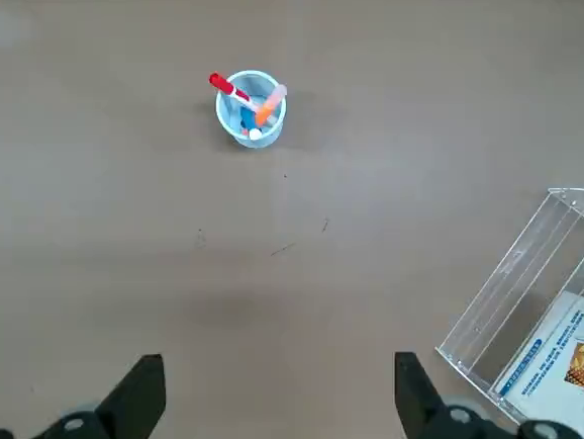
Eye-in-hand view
- Please identify which of point (509, 397) and the rack at (529, 297) is nearest the camera.
- Point (509, 397)
- What is the distance between the camera and point (458, 294) in millimeters?
- Approximately 612mm
- How far off is point (73, 102) from whoever took this picture in millimeters?
- Approximately 611mm
- How far does point (464, 283) lie from the point of view of this shot in millimeters?
- Approximately 611mm
- Where along the depth axis is point (205, 28), counting from the camera in millimeters?
- Approximately 605mm
- What's the distance to point (326, 121) from the camera position in millimeters?
- Approximately 607mm
- I'd like the distance from the camera to point (370, 121). (Unit: millimeters)
- Approximately 606mm
